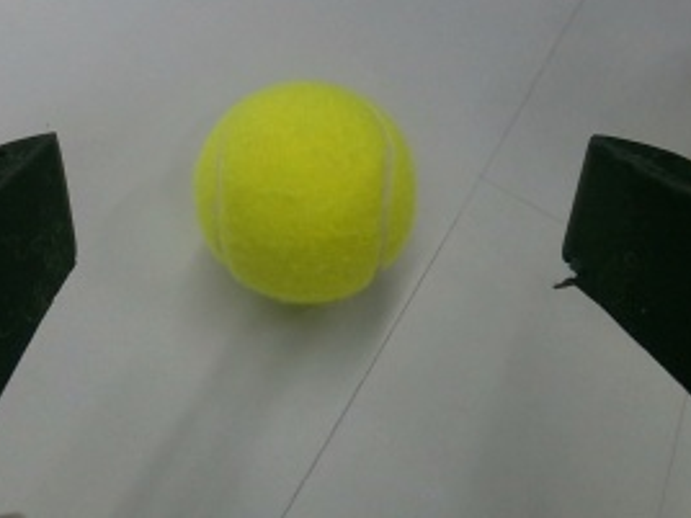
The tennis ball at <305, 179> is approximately 6 centimeters in width.
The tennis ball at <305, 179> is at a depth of 14 centimeters.
